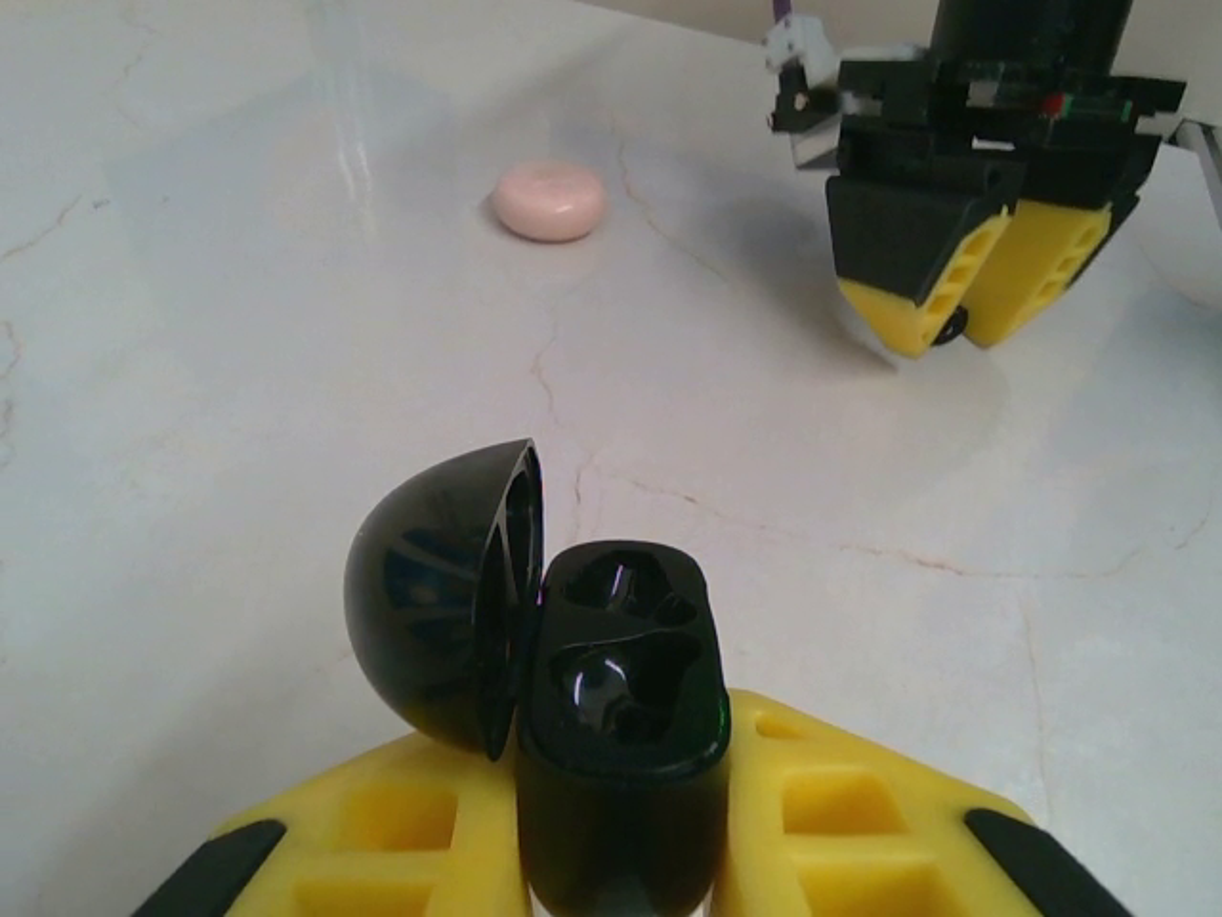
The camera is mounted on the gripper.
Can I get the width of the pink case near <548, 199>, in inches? Approximately 2.0 inches
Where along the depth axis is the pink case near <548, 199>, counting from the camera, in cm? Approximately 32.0 centimeters
